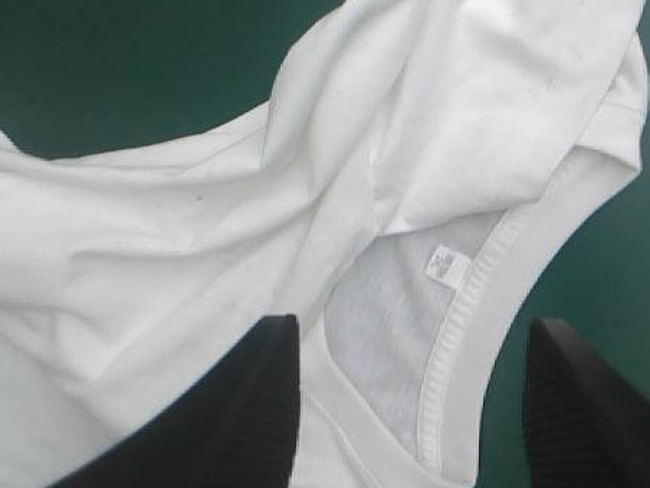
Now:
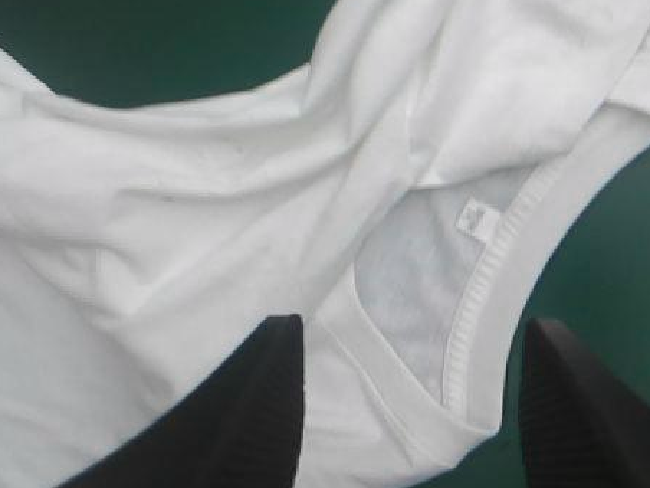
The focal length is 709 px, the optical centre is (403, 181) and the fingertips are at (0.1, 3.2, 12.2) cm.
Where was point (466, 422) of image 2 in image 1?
[442, 476]
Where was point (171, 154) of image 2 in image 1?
[128, 209]
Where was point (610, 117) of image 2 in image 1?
[580, 161]
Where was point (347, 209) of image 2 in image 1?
[313, 261]
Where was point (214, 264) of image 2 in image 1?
[179, 323]
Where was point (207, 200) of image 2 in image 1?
[169, 259]
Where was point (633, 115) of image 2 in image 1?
[604, 160]
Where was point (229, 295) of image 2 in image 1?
[195, 355]
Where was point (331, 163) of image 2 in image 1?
[295, 215]
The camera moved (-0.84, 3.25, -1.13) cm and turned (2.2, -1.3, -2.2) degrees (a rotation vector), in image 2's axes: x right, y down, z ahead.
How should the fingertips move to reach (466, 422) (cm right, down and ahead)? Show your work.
Match in image 1: (442, 476)
Lens distortion: small
Corrected for the turn = (442, 476) rotated by (-2.2, 1.3, 2.2) degrees = (447, 511)
Parallax in y = 511 - 422 = 89 px
Pixels from centre = 511 - 181 = 330 px
Depth = (focal length * move down - pixels from centre * move ahead) / parallax = (709 * 3.25 - 330 * (-1.13)) / 89 = (2304.25 - (-372.9)) / 89 = 2677.15 / 89 = 30.1 cm
Right of the camera = (x - centre x) * depth / focal length = (466 - 403) * 30.1 / 709 = 2.7 cm
Down from the camera = (y - centre y) * depth / focal length = (422 - 181) * 30.1 / 709 = 10.2 cm
From the fingertips = (right, down, depth) - fingertips = (2.7, 10.2, 30.1) - (0.1, 3.2, 12.2) = (2.6, 7.0, 17.9) cm
Is that point where the fingertips would close? no
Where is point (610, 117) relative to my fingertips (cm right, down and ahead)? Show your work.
Match in image 1: (580, 161)
Lens distortion: small
Corrected for the turn = (580, 161) rotated by (-2.2, 1.3, 2.2) degrees = (597, 195)
Parallax in y = 195 - 117 = 78 px
Pixels from centre = 195 - 181 = 14 px
Depth = (focal length * move down - pixels from centre * move ahead) / parallax = (709 * 3.25 - 14 * (-1.13)) / 78 = (2304.25 - (-15.82)) / 78 = 2320.07 / 78 = 29.7 cm
Right of the camera = (x - centre x) * depth / focal length = (610 - 403) * 29.7 / 709 = 8.7 cm
Down from the camera = (y - centre y) * depth / focal length = (117 - 181) * 29.7 / 709 = -2.7 cm
From the fingertips = (right, down, depth) - fingertips = (8.7, -2.7, 29.7) - (0.1, 3.2, 12.2) = (8.6, -5.9, 17.5) cm
Is that point where the fingertips would close? no
